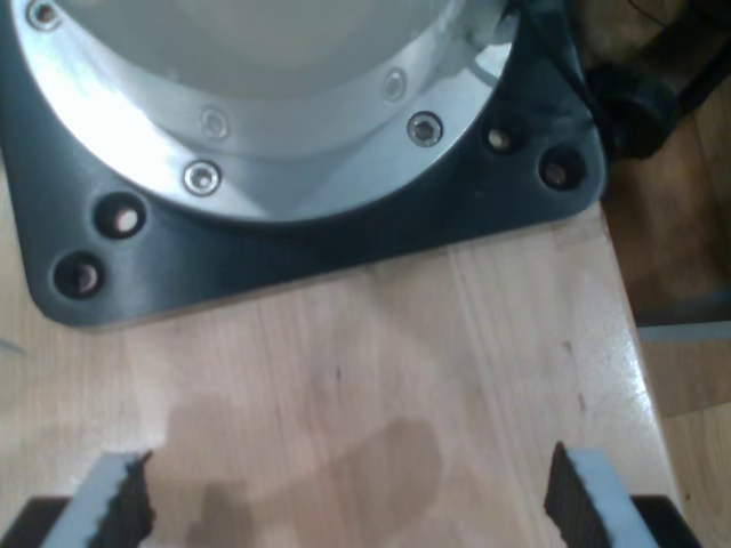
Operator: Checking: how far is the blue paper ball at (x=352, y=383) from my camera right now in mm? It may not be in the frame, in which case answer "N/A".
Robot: N/A
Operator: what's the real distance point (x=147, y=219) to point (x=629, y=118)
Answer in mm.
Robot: Approx. 126 mm.
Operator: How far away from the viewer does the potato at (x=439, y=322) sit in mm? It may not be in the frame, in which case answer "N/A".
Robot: N/A
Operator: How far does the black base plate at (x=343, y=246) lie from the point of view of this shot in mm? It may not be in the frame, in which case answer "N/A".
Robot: Approx. 175 mm.
